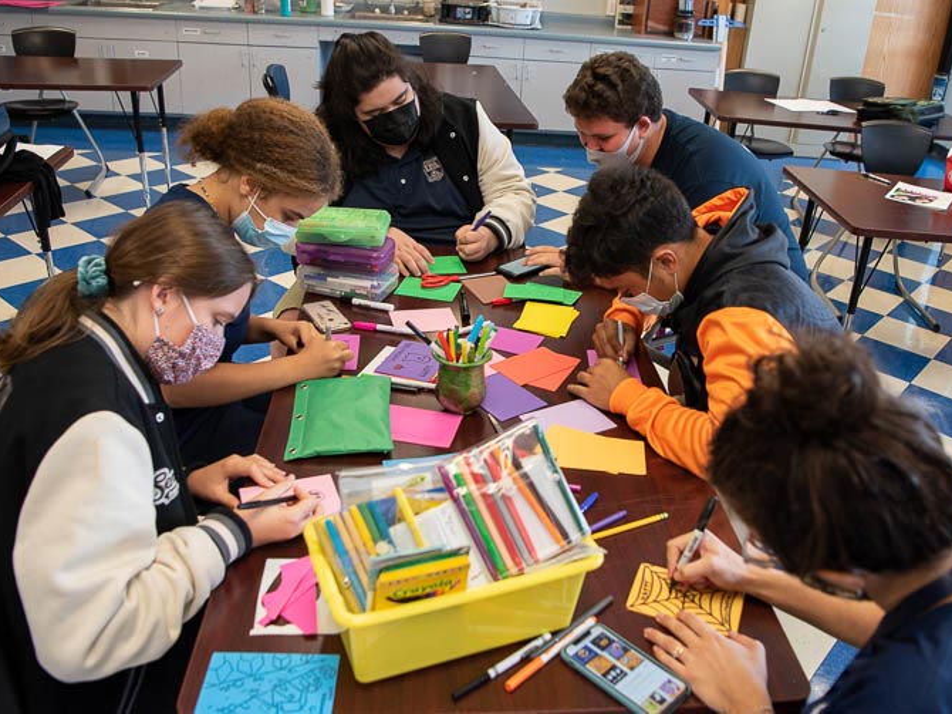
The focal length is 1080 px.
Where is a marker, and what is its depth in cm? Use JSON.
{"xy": [503, 666], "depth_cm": 112.1}
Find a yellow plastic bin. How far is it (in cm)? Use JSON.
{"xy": [452, 616], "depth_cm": 109.0}
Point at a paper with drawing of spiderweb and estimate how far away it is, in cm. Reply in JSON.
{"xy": [691, 600], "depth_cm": 122.6}
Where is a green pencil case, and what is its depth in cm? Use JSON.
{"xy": [340, 417], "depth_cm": 149.8}
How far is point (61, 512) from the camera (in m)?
1.09
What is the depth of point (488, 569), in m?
1.12
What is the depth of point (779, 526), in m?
0.96
